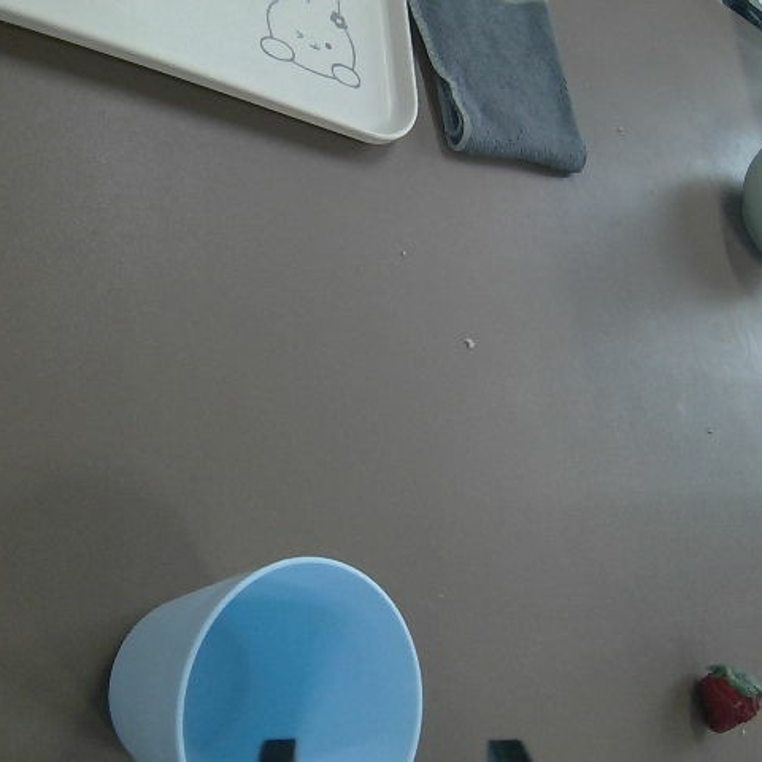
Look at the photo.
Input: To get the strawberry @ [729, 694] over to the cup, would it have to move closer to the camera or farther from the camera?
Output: closer
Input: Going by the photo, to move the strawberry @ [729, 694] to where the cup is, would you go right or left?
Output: left
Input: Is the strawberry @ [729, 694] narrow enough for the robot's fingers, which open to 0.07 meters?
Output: yes
